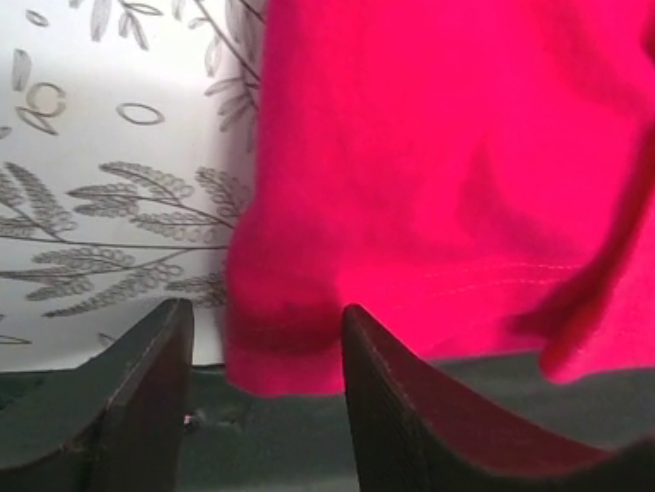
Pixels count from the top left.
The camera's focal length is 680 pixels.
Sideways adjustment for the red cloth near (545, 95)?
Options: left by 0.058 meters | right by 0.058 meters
right by 0.058 meters
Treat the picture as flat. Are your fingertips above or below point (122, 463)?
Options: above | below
above
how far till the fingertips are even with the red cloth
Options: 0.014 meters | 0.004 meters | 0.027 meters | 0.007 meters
0.027 meters
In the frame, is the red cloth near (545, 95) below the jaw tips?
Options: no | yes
no
